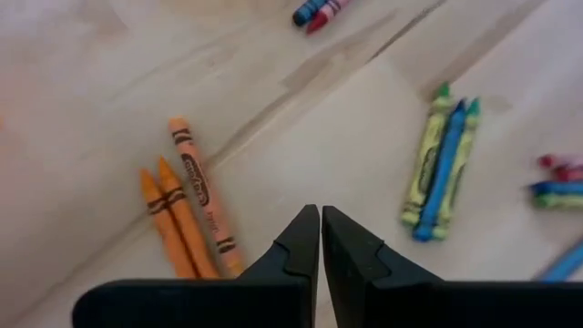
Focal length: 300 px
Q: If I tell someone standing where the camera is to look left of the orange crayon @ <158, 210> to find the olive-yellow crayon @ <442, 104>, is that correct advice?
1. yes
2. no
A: 2.
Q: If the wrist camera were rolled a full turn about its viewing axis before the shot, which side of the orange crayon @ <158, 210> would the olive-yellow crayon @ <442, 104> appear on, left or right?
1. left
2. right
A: 2.
